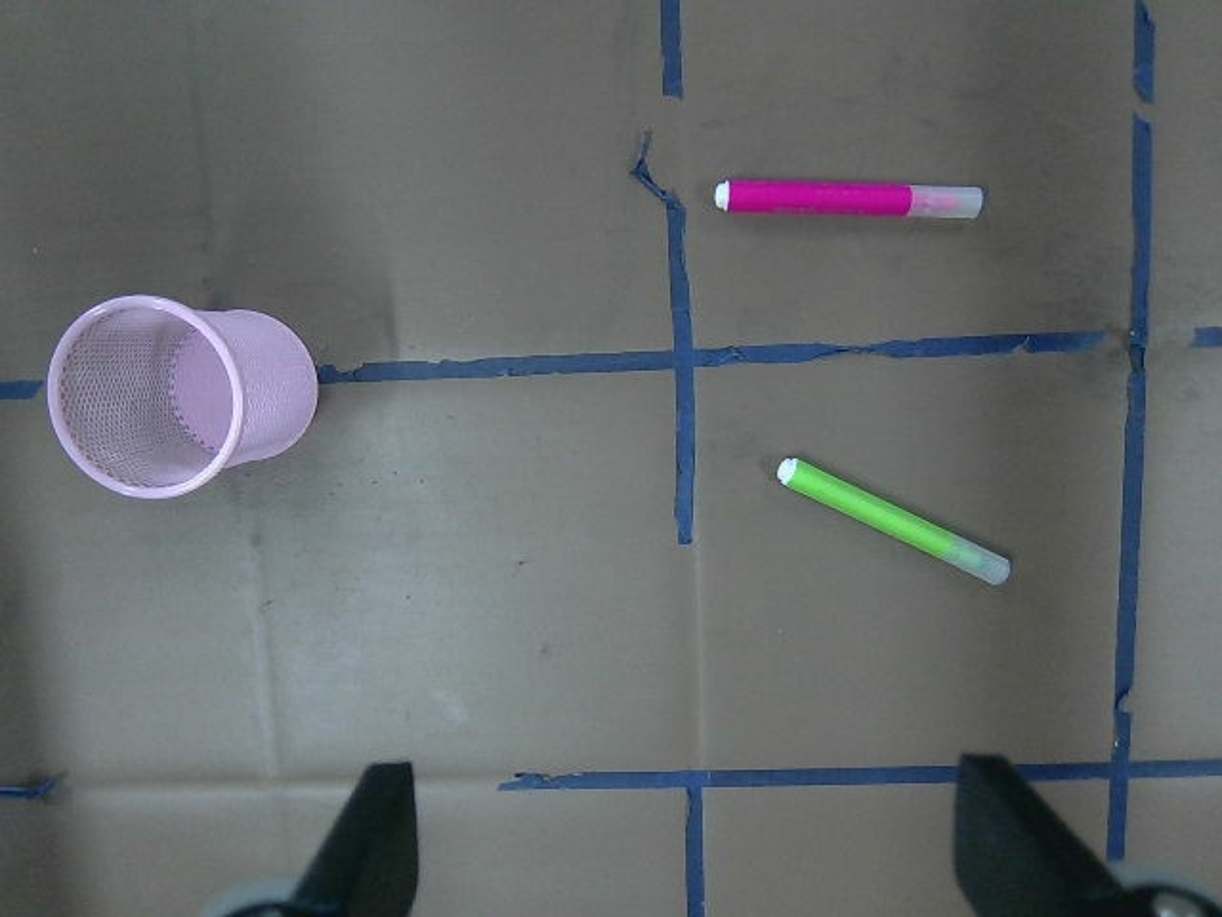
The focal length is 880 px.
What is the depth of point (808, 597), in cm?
48.7
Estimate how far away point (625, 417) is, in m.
0.48
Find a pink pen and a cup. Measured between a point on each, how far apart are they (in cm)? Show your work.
Pink pen: at (850, 197), depth ≈ 44.8 cm
Cup: at (182, 396), depth ≈ 48.0 cm
Gap across the image ≈ 36.9 cm
Depth gap = 48.0 - 44.8 = 3.2 cm
Total distance = √(gap across the image² + depth gap²) = √(36.9² + 3.2²) = 37.0 cm
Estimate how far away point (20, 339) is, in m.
0.49
